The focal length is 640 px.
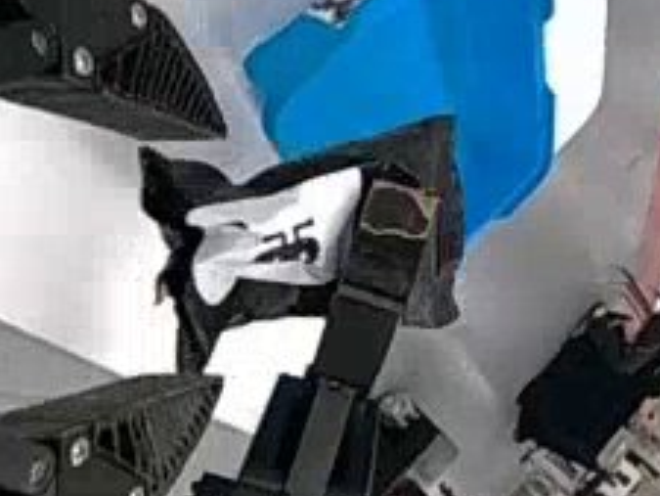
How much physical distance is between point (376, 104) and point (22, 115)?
26.0cm

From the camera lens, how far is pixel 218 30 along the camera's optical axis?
15.28 inches

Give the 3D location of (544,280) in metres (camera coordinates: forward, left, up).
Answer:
(3.619, -1.269, -0.191)

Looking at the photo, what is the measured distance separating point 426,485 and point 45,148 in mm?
2708

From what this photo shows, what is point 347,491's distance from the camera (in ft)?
0.901

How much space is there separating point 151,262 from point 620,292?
5.361 meters

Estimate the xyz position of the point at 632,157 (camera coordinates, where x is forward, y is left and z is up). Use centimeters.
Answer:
(340.6, -172.0, 52.4)

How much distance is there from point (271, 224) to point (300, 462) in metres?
0.102

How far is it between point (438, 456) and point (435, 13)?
2.554 meters

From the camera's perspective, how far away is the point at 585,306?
4630mm

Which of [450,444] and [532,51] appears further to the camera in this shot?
[450,444]

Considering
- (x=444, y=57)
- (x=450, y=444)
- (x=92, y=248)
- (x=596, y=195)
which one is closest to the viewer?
(x=92, y=248)

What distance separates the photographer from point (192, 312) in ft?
0.772

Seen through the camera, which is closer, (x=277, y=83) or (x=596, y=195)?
(x=277, y=83)

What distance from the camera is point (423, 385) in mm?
3330

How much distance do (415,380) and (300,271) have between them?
3070 mm

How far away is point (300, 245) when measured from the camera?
0.234m

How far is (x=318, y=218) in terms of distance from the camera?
23.4cm

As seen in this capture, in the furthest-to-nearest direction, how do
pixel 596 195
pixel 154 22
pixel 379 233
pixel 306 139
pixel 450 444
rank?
pixel 596 195 → pixel 450 444 → pixel 306 139 → pixel 379 233 → pixel 154 22

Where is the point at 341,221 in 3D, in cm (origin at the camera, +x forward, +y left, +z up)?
(24.0, -0.5, 1.0)

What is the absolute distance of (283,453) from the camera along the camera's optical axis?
27.7 centimetres

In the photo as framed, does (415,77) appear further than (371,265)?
Yes

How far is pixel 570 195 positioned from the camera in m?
3.138
